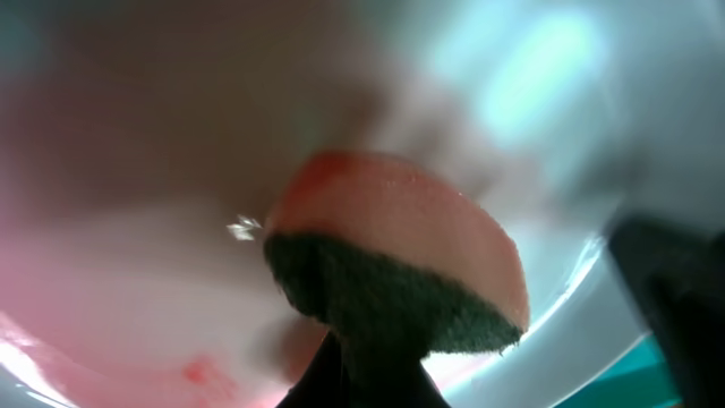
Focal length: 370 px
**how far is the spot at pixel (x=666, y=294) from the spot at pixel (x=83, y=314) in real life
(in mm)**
about 146 millimetres

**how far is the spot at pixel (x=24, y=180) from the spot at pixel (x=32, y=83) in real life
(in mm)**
about 21 millimetres

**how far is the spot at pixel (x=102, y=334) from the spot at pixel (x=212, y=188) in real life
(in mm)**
about 57 millimetres

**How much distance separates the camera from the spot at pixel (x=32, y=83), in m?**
about 0.064 metres

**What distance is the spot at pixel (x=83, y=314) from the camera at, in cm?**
about 9.4 centimetres

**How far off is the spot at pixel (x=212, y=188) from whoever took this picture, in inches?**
about 3.3 inches

